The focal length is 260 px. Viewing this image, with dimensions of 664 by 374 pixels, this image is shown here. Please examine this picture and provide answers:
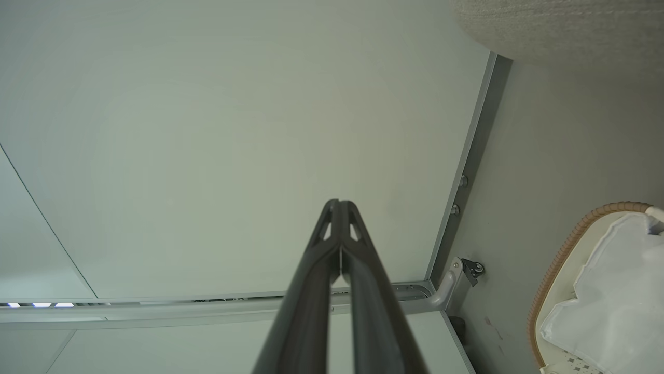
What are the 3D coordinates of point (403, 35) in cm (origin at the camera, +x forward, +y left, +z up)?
(53.5, -15.4, 32.2)

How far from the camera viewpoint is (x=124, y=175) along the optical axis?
624 millimetres

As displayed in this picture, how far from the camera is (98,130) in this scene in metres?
0.565

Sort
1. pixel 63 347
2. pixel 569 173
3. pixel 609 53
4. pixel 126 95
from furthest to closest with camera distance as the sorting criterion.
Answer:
pixel 63 347, pixel 126 95, pixel 569 173, pixel 609 53

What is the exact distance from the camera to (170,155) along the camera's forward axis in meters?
0.615

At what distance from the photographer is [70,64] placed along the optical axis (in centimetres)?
49.7

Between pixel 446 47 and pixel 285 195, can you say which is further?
pixel 285 195

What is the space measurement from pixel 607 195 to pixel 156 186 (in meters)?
0.946

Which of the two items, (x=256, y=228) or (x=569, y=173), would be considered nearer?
(x=569, y=173)

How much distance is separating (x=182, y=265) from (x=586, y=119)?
3.473 feet

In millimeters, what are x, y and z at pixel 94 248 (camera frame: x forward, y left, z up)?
(719, 697, -182)

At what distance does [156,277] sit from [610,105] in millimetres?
1182

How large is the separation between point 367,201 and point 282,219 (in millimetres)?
253

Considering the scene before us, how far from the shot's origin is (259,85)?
0.567 meters

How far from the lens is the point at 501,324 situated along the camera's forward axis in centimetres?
65.2

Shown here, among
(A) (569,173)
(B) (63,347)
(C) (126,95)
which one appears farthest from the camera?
(B) (63,347)

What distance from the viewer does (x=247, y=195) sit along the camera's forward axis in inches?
27.24

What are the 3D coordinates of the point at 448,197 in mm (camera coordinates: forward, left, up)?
(757, -352, -32)

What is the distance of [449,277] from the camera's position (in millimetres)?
750

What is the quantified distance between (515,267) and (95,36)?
1057 millimetres

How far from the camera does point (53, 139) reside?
56.0 cm

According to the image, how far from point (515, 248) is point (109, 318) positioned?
1.145 m

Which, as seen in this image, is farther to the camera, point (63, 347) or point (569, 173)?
point (63, 347)
